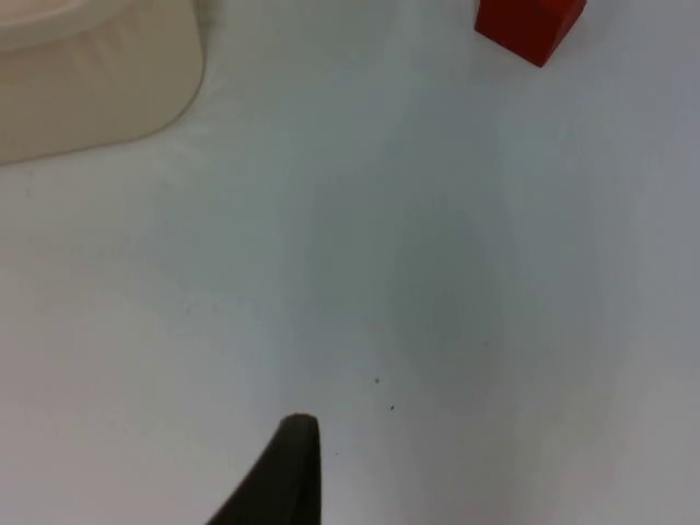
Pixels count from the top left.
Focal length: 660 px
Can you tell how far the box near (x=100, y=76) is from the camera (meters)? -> Looks like 0.350 meters.
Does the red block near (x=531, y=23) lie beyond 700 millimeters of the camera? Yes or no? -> No
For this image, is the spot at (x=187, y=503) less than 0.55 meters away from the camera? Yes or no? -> Yes
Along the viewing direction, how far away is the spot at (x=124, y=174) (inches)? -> I'd estimate 16.0 inches.
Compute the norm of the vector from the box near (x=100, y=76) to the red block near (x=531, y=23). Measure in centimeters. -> 24.3 centimeters or so.
